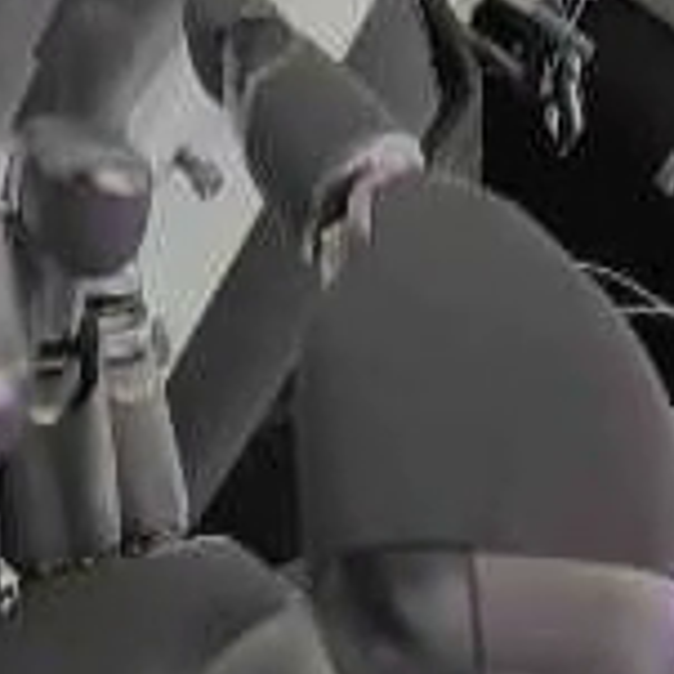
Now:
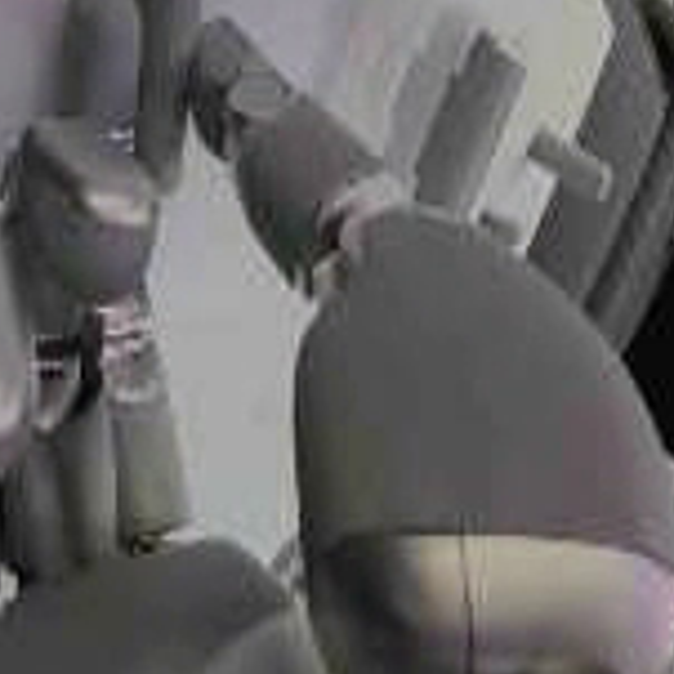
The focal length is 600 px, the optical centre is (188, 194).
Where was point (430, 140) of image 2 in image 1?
[69, 27]
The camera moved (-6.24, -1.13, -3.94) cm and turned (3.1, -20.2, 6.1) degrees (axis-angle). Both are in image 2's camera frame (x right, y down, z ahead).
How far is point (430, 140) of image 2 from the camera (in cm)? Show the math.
Match in image 1: (69, 27)
Lens distortion: too large to triangulate
Estimated depth ~ 19.6 cm
